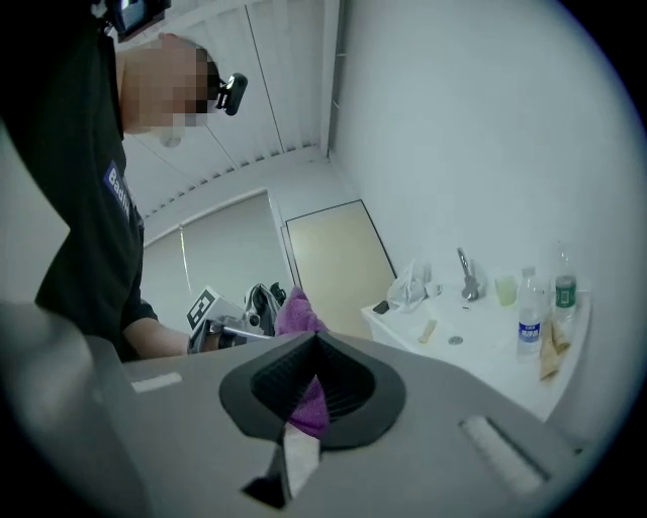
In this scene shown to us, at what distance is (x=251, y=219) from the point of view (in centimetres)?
218.0

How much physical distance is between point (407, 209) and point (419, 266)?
0.414 m

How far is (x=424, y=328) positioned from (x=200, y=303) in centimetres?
95.5

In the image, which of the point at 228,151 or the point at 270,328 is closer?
the point at 270,328

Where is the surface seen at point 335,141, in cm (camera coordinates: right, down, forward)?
(16.2, -161.1, 181.6)

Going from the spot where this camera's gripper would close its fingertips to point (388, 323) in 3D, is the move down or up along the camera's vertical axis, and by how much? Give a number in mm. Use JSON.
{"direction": "down", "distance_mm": 336}

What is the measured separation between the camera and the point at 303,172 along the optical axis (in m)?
2.103

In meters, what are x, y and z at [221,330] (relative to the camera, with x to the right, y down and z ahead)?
(-0.121, 0.087, 0.153)

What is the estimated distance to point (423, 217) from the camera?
87.6 centimetres

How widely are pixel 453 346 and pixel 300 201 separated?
215.3 cm

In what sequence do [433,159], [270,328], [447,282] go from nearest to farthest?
[433,159] → [447,282] → [270,328]

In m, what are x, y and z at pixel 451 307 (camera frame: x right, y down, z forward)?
(0.701, 0.272, 0.673)

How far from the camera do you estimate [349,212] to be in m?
1.667

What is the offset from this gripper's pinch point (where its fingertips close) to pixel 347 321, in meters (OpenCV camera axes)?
(0.230, 0.543, 1.254)

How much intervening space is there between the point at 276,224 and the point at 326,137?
1.369m

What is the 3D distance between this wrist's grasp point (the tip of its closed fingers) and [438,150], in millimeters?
947

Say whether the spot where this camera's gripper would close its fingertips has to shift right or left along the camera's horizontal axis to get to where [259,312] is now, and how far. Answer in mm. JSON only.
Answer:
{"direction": "left", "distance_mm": 472}

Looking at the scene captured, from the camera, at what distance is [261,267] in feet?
6.883

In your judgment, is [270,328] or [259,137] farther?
[259,137]

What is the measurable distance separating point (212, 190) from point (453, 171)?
2.851 meters

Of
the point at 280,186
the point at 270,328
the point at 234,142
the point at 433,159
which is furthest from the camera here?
the point at 280,186

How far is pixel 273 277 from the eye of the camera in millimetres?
2083

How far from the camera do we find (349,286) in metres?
1.443

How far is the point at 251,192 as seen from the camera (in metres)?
2.088

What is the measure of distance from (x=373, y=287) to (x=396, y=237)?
1.729ft

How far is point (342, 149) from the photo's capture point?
5.624 feet
